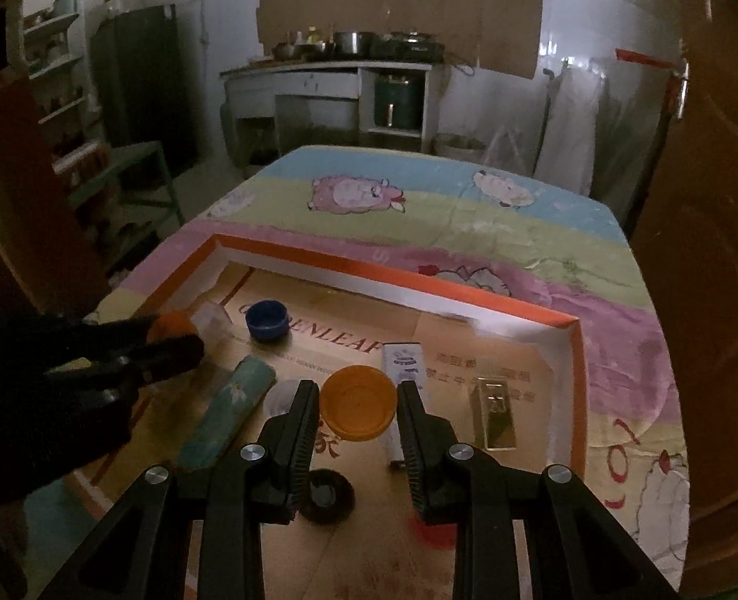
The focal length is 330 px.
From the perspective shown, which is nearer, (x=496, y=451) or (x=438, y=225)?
(x=496, y=451)

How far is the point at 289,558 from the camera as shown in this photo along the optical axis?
0.119 m

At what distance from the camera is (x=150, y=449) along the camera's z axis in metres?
0.153

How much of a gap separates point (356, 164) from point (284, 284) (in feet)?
0.897

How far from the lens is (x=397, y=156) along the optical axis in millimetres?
471

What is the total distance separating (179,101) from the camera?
76.29 inches

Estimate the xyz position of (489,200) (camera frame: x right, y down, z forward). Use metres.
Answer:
(0.148, -0.122, 0.368)

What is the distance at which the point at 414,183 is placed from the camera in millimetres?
396

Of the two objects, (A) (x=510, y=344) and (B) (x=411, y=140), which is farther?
(B) (x=411, y=140)

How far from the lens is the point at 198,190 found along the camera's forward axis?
1877 mm

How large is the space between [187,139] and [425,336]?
9.339 feet

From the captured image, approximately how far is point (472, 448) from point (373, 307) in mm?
163

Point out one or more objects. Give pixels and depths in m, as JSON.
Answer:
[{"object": "black round cap", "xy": [325, 496], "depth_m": 0.133}, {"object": "gold bar", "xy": [496, 417], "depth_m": 0.156}, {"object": "teal tube", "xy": [229, 414], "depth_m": 0.163}, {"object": "red cap", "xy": [438, 533], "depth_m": 0.128}, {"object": "pastel cartoon cloth", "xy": [472, 229], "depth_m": 0.318}]

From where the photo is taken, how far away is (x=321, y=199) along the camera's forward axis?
0.368 m

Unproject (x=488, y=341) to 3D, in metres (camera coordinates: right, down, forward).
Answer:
(0.082, 0.028, 0.213)

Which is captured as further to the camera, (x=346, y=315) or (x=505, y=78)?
(x=505, y=78)

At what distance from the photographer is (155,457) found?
15.0cm

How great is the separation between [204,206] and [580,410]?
199.8 cm
